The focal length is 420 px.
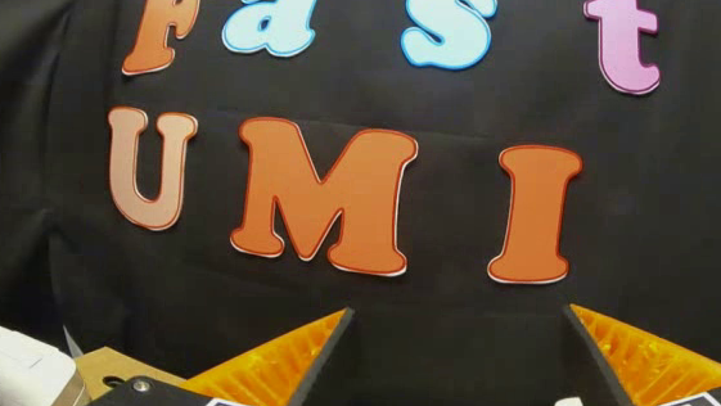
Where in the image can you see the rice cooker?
(4,371)

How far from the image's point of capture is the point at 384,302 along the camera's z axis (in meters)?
0.761

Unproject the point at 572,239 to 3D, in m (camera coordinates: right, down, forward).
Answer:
(0.383, 0.090, 0.688)

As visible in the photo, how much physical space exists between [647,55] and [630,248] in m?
0.458

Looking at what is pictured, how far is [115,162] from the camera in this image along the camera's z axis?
2.847 ft

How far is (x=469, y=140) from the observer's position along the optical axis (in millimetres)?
710

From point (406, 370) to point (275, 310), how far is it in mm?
289

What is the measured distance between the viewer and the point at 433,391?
75.6 centimetres

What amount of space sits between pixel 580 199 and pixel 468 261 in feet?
0.803

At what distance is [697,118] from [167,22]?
122.0cm

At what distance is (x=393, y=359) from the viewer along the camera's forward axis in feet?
2.512

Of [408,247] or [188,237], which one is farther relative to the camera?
[188,237]

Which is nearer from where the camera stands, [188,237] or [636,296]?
[636,296]

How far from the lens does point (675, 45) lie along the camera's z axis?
2.048ft

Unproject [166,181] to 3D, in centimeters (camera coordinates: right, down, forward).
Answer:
(-43.1, -3.2, 83.8)

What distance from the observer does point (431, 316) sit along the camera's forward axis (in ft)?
2.445

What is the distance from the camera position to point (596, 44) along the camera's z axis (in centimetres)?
65.7
